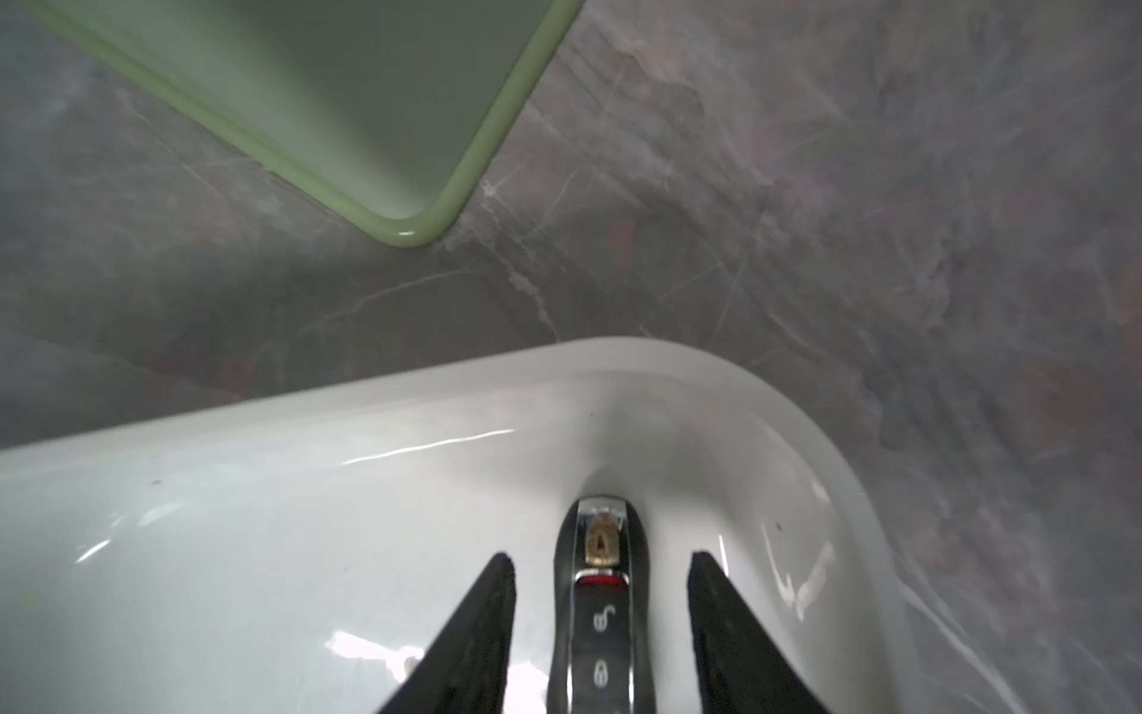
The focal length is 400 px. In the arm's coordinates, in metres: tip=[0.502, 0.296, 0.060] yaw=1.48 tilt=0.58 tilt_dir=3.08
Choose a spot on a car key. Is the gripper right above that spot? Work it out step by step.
Car key: pixel (602, 625)
Where the gripper would land: (591, 542)
Gap right in the picture ≈ 0.004 m
Gap up in the picture ≈ -0.021 m
Picture right, in the arm's axes = (cos(yaw), sin(yaw)) = (cos(1.48), sin(1.48)) = (0.091, 0.996)
Picture up, in the arm's axes = (-sin(yaw), cos(yaw)) = (-0.996, 0.091)
Move = gap right × picture right + gap up × picture up = 0.004 × (0.091, 0.996) + (-0.021) × (-0.996, 0.091) = (0.021, 0.002) m
Goal = tip + move = (0.502, 0.296) + (0.021, 0.002) = (0.523, 0.298) m
Distance to move = √(0.021² + 0.002²) = 0.021 m
Lined up (within 0.02 m)? 0.021 ≥ 0.02, so no
